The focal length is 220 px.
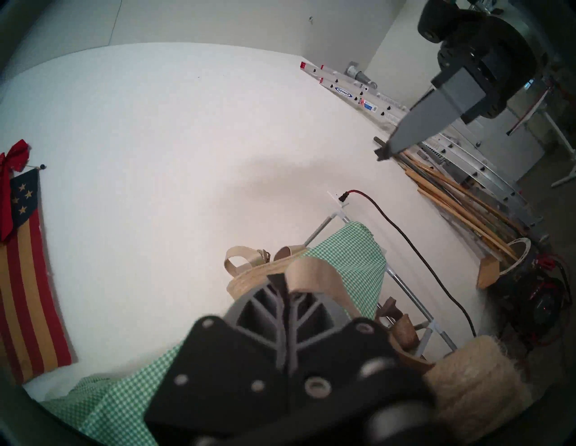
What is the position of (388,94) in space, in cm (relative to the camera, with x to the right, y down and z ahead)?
(173.3, -217.8, 346.5)

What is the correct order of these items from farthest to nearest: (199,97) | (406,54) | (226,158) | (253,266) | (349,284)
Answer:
(406,54)
(199,97)
(226,158)
(253,266)
(349,284)

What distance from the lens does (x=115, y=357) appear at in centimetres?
43.2

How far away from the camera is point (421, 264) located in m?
1.019

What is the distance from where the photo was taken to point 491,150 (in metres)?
2.687

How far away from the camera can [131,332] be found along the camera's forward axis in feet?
1.580

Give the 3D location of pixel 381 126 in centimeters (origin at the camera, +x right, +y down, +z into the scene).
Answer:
(90.9, -91.0, 199.7)

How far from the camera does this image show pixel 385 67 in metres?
3.319

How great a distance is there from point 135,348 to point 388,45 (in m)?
4.649

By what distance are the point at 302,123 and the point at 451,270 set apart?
125.5 cm

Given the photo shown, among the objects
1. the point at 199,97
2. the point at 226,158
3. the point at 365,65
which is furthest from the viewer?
the point at 365,65

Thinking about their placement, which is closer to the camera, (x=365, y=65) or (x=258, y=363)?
(x=258, y=363)

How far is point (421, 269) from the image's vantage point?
1.001 meters

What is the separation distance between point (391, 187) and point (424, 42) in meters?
3.227

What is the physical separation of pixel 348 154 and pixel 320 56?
2283mm

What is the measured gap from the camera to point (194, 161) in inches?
35.02

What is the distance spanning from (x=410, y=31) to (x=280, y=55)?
2.340 meters

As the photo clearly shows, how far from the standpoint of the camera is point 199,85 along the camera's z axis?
1.273 m

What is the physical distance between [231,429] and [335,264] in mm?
384

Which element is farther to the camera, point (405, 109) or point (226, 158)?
point (405, 109)

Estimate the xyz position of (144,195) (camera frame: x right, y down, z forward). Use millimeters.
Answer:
(-493, -89, 714)

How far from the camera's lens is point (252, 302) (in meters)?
0.089

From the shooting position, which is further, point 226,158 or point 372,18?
point 372,18
